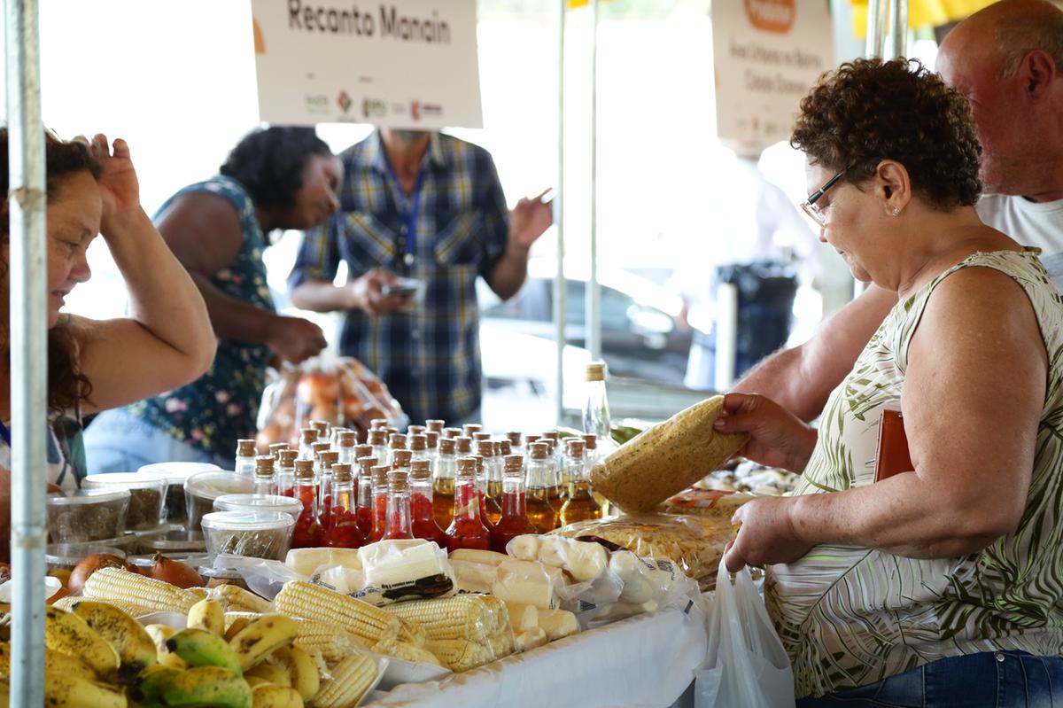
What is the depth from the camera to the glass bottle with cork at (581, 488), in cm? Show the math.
Edge pixels: (568, 440), (586, 521)
Actual size parallel to the image plane ≈ 15.7 cm
Size in pixels = √((586 − 568)² + (521 − 440)²) = 83 px
Focal length ≈ 1100 px
Distance = focal length × actual size / size in pixels = 1100 × 15.7 / 83 = 208.1 cm
